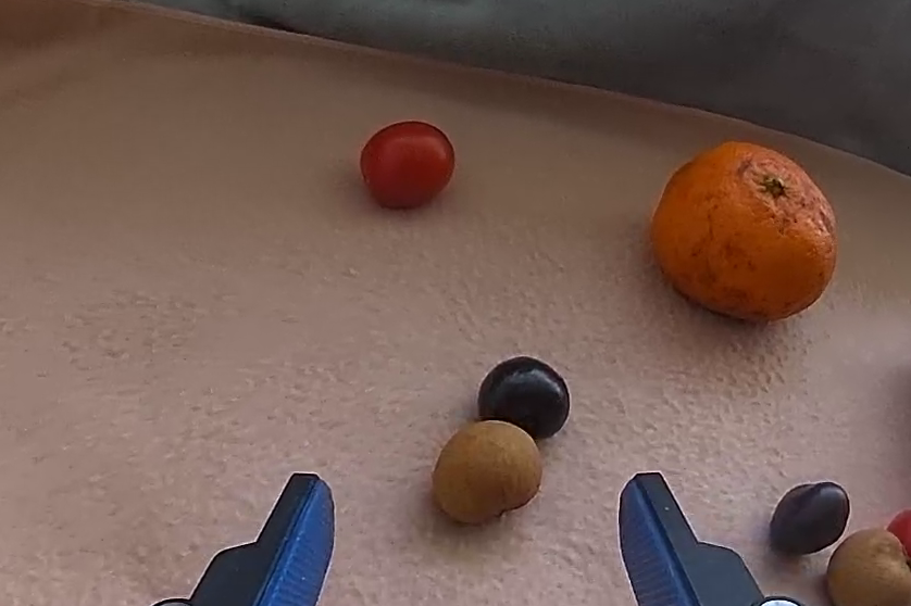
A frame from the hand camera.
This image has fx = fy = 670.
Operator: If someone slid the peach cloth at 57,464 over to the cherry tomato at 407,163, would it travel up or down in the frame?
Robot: Up.
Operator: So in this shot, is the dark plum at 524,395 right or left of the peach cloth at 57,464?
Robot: Right.
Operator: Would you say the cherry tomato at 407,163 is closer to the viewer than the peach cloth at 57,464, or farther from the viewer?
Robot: Farther.
